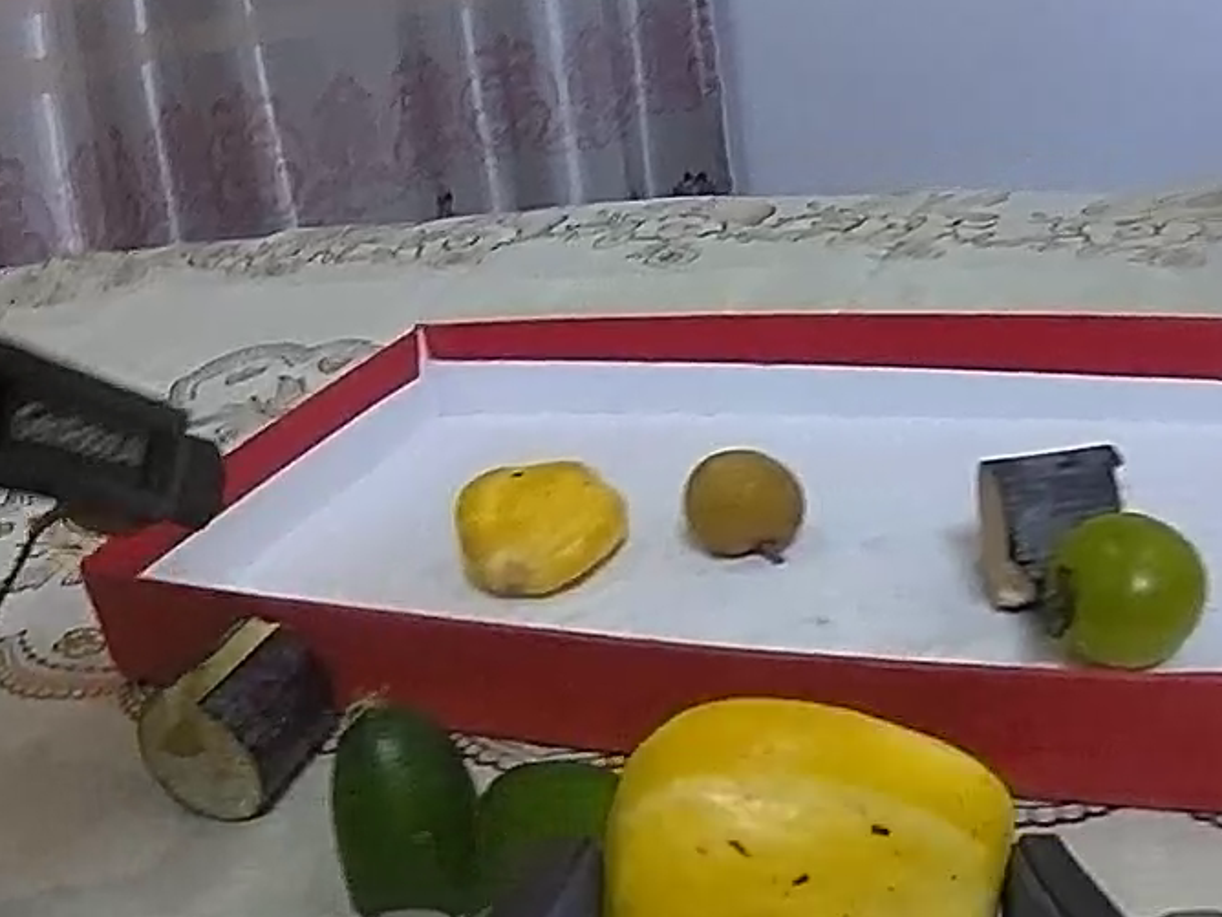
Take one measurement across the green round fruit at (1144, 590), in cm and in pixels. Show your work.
Physical size ≈ 3.5 cm
Endpoints: (1047, 590), (1206, 590)
Apparent size = 1206 − 1047 = 159 px
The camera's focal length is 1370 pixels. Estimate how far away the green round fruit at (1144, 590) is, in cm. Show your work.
Distance from the camera = focal length × physical size ÷ apparent size = 1370 × 3.5 ÷ 159 = 30.2 cm
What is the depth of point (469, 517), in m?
0.35
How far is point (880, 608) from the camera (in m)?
0.34
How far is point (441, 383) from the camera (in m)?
0.48
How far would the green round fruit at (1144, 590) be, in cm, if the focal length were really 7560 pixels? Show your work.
Distance from the camera = focal length × physical size ÷ apparent size = 7560 × 3.5 ÷ 159 = 166.4 cm
